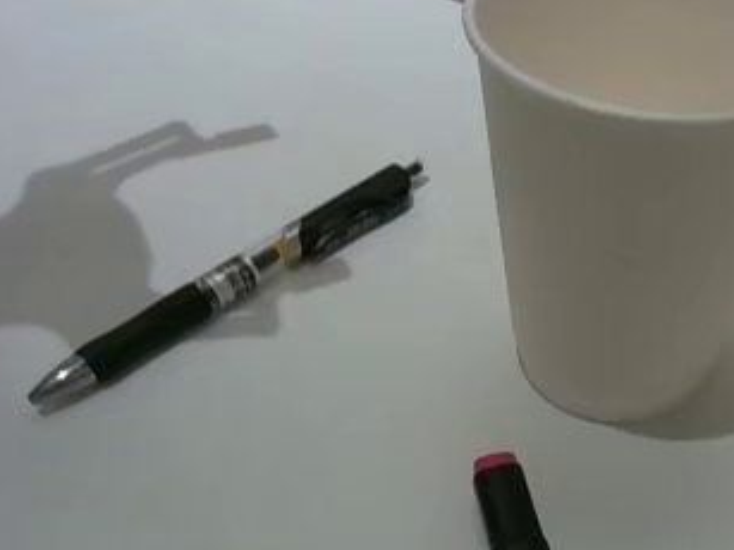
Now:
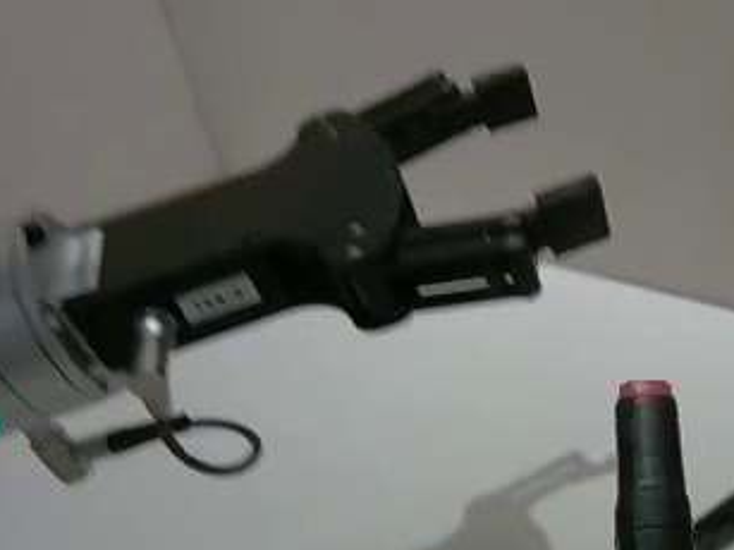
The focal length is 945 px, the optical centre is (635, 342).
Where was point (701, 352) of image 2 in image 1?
[345, 20]
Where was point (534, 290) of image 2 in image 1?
out of view
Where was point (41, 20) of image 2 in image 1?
out of view
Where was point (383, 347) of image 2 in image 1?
out of view
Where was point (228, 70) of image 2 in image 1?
out of view
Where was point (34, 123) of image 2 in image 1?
out of view
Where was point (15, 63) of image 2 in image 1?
out of view
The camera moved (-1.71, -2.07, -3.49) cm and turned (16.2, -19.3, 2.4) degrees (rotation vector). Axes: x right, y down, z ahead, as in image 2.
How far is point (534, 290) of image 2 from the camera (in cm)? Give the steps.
In image 1: out of view, so can't triangulate
Estimated depth ≈ 26.2 cm
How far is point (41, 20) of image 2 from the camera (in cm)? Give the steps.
In image 1: out of view, so can't triangulate
Estimated depth ≈ 73.0 cm
